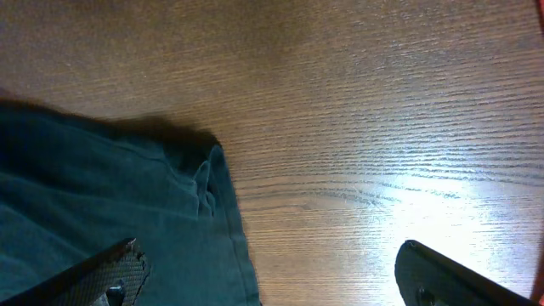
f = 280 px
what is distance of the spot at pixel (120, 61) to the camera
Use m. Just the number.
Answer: 0.168
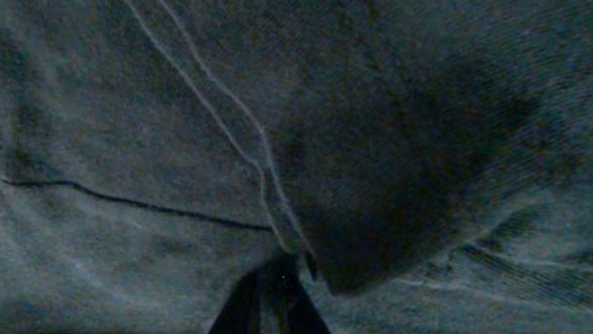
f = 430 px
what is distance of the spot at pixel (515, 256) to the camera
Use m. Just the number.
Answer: 0.087
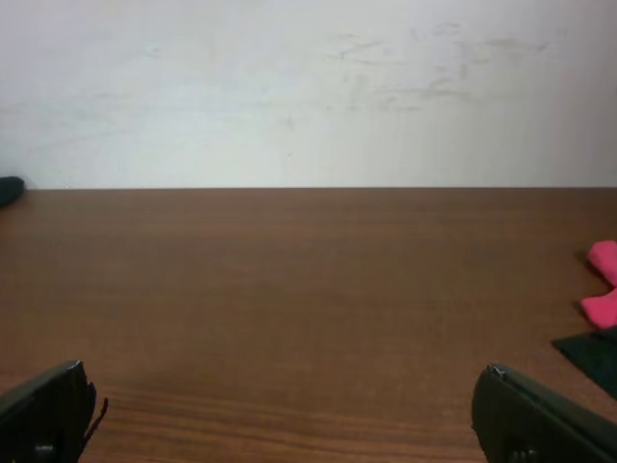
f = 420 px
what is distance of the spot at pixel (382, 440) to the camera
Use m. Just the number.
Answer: 0.269
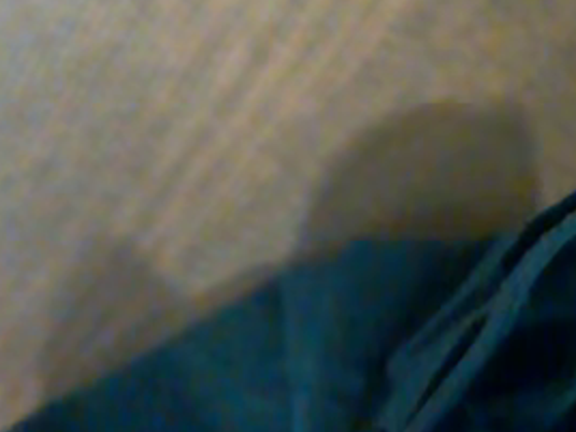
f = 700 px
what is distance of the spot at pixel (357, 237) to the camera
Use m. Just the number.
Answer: 0.145
